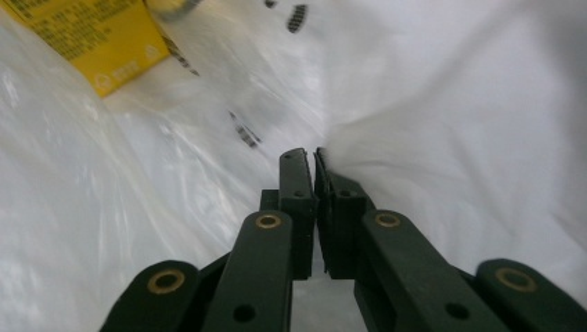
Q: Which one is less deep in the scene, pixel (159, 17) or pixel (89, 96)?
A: pixel (89, 96)
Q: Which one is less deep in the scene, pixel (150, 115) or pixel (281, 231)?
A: pixel (281, 231)
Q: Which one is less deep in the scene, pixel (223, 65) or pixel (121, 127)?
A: pixel (121, 127)
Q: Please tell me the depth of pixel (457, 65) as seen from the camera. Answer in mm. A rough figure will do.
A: 128mm
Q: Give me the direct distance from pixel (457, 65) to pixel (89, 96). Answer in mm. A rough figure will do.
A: 161mm
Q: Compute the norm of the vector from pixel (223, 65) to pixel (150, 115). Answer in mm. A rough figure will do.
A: 41mm
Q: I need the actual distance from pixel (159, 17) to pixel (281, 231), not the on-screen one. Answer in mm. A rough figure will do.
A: 147mm
